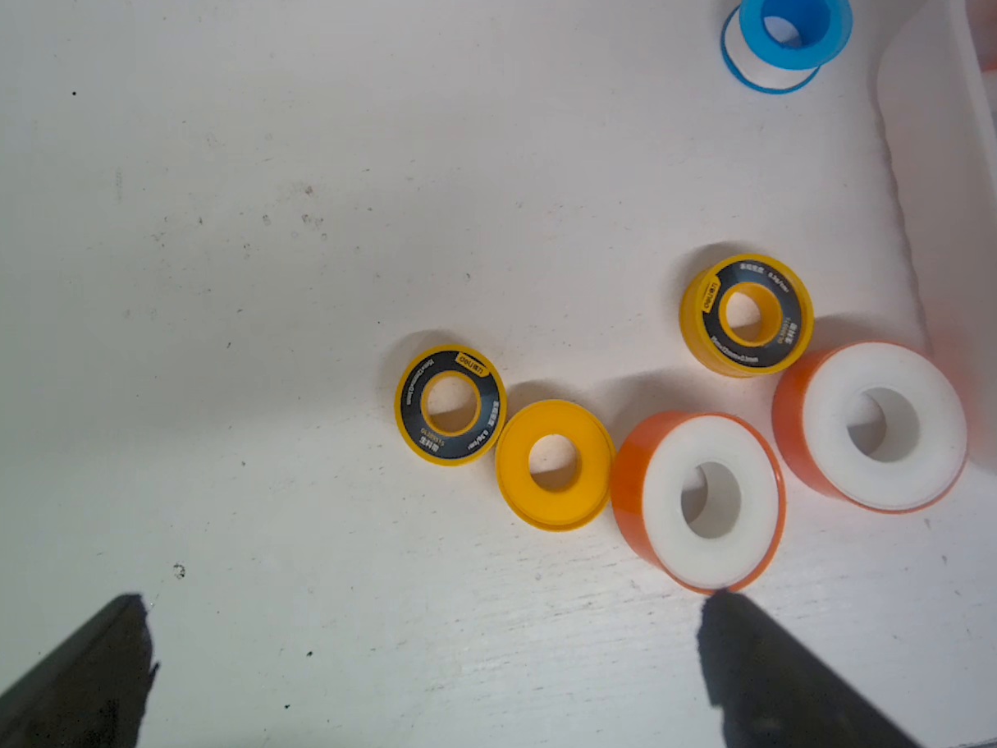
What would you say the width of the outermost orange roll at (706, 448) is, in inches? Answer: roughly 3.0 inches
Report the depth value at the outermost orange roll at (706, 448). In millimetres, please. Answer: roughly 239 millimetres
